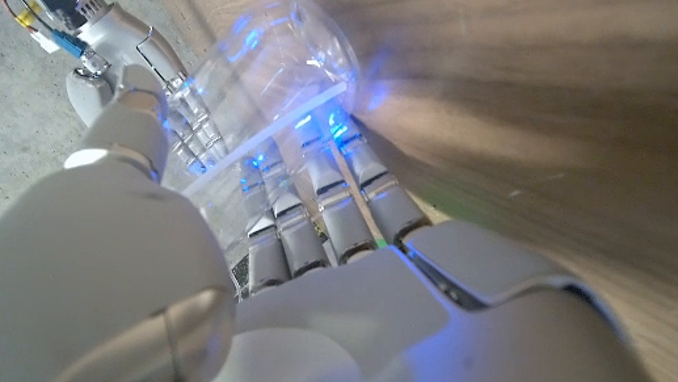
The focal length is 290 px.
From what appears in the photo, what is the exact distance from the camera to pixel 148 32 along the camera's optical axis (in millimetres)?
308

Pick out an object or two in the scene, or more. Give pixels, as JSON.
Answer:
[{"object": "spray bottle", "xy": [272, 62]}]

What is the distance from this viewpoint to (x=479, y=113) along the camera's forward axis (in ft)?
0.314

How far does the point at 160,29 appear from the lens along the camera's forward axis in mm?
676

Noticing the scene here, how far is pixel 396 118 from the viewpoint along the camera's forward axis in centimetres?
13.5

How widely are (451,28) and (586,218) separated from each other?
0.197 ft

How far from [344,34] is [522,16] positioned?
71mm

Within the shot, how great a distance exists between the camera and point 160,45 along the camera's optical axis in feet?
1.027

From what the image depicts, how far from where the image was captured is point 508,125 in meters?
0.090

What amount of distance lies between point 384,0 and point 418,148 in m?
0.059

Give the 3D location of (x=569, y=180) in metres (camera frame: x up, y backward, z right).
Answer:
(0.002, -0.086, 0.060)

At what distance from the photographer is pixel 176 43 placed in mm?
698

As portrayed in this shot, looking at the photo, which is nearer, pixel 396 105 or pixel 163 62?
pixel 396 105

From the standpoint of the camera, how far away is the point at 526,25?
0.070 m

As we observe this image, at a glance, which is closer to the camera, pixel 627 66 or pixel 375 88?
pixel 627 66

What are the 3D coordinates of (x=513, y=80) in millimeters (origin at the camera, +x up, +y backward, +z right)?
(25, -80, 43)

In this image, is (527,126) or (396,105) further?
(396,105)

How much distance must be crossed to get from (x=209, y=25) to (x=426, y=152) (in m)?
0.351
